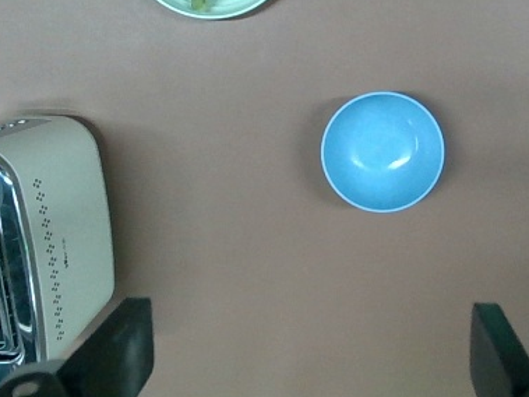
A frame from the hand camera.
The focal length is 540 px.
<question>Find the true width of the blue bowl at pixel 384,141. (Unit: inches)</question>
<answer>The blue bowl at pixel 384,141 is roughly 5.4 in across.</answer>
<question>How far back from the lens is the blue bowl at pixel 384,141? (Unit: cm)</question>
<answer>The blue bowl at pixel 384,141 lies at roughly 64.0 cm from the camera.</answer>
